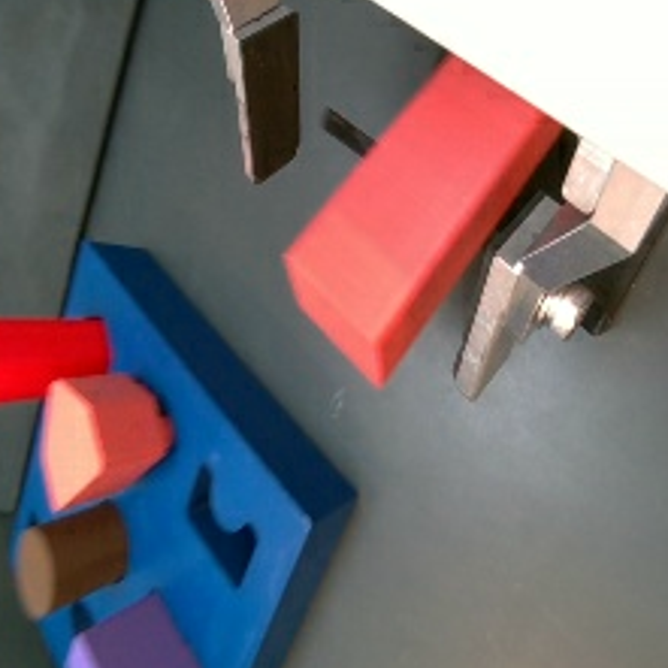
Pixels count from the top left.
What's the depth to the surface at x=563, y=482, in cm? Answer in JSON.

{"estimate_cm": 21.8}

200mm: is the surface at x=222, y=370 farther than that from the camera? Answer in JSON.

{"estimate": true}

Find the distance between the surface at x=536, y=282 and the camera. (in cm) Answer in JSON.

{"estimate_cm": 10.3}

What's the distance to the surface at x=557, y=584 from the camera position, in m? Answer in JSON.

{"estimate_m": 0.220}

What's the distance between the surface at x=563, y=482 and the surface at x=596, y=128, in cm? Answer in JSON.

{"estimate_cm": 17.9}

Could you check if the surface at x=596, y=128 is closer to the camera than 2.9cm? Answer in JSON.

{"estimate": false}

